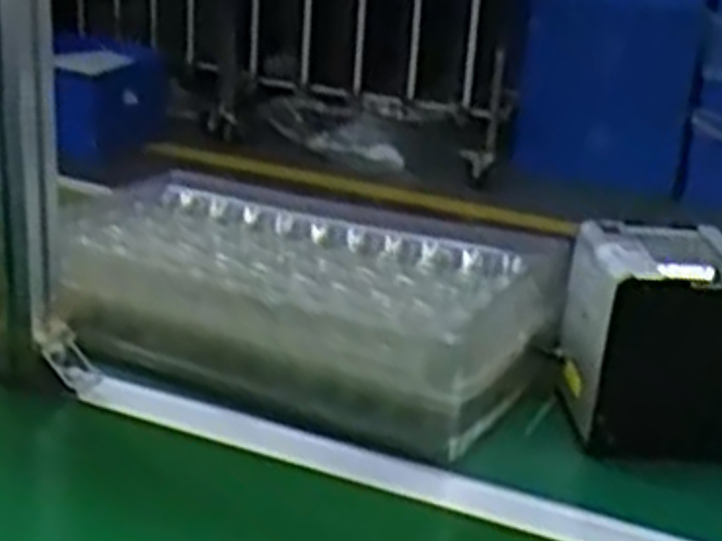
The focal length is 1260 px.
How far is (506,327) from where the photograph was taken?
95.8cm

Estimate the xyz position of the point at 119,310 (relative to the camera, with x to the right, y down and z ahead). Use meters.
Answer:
(-0.200, 0.033, 1.034)

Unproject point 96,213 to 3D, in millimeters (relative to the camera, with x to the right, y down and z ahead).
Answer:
(-245, -53, 1156)

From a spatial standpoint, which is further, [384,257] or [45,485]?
[384,257]

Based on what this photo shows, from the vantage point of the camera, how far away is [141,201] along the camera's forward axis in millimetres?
1227

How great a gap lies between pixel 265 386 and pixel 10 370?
20.3cm

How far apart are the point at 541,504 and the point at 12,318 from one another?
16.93 inches

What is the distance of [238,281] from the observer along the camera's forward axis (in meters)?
1.02

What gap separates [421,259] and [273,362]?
19.6 centimetres

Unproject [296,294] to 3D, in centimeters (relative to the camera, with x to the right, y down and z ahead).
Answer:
(-5.1, 1.9, 99.6)

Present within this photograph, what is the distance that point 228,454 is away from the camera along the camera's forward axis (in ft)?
3.15

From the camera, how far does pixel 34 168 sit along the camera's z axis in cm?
96.3

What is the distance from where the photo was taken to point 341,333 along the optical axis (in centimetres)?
96.8

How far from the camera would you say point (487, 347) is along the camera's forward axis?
36.60 inches

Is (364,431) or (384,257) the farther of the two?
(384,257)

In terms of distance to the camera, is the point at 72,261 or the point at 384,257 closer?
the point at 72,261

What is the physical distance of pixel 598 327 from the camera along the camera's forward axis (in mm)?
937

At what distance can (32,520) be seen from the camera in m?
0.99

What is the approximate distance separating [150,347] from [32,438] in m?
0.12

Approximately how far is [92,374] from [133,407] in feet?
0.15

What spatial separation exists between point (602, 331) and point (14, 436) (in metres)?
0.47
